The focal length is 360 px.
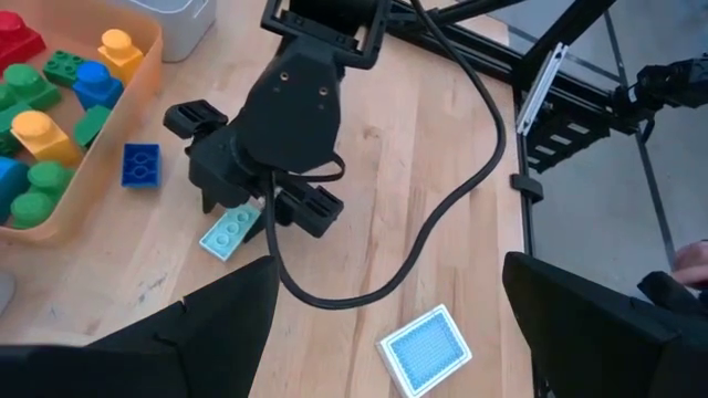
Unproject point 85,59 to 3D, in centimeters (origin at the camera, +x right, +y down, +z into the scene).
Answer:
(-31.1, -16.5, 40.7)

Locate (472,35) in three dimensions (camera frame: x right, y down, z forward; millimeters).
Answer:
(209, -302, 642)

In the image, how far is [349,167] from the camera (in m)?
0.466

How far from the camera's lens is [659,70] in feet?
2.114

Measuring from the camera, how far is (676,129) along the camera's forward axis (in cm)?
253.7

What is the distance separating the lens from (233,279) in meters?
0.086

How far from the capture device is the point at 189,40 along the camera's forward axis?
0.437m

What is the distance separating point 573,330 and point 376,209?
0.378m

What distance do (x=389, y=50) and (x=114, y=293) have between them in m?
0.507

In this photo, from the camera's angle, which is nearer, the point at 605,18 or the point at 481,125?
the point at 481,125

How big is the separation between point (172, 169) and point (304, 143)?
0.782 ft

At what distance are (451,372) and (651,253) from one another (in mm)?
2100

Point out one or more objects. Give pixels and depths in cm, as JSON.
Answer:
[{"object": "blue brick", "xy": [141, 166], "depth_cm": 35.9}]

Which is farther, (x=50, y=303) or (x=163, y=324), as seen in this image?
(x=50, y=303)

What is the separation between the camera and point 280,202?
0.322 m

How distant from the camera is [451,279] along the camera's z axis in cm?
44.7

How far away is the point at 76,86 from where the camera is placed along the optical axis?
351mm

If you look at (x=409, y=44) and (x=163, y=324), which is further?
(x=409, y=44)
